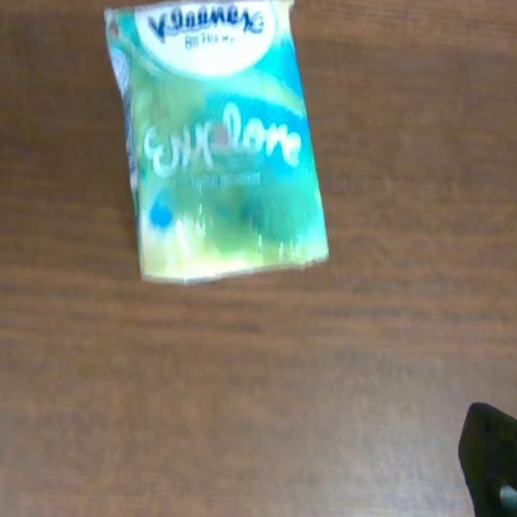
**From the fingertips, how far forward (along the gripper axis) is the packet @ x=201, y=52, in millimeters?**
63

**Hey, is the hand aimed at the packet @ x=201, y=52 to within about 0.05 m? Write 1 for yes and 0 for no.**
0

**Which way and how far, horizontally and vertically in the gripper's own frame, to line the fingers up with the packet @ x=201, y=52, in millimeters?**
left by 7 / up by 67

